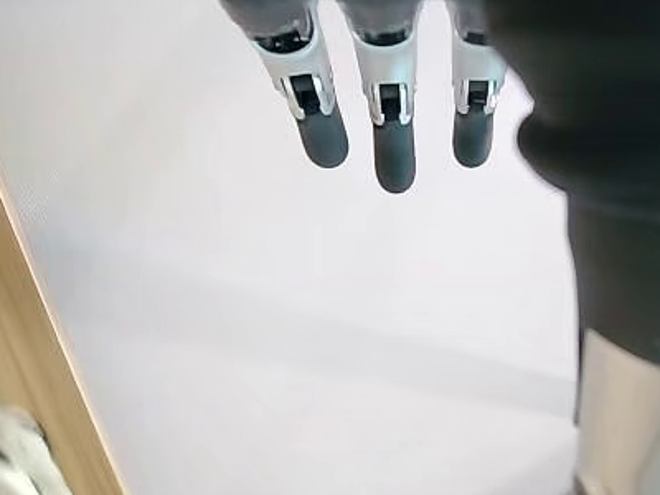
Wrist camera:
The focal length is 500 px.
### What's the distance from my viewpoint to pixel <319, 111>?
about 5.2 in

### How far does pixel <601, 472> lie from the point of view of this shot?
about 3.1 in

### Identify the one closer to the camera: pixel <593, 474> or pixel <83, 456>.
pixel <593, 474>

